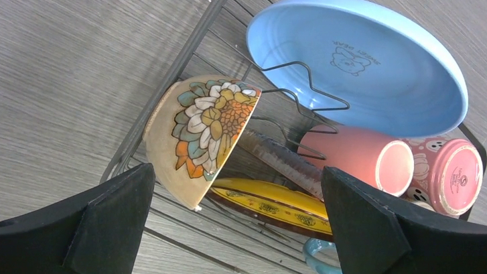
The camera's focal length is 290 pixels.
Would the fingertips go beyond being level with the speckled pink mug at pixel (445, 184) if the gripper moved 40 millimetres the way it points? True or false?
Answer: False
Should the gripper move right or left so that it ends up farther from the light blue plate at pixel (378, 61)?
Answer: Left
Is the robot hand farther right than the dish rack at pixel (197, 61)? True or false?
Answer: True
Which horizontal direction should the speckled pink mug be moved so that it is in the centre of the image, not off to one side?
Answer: Left
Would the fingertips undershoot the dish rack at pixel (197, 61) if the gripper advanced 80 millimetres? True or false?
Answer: True
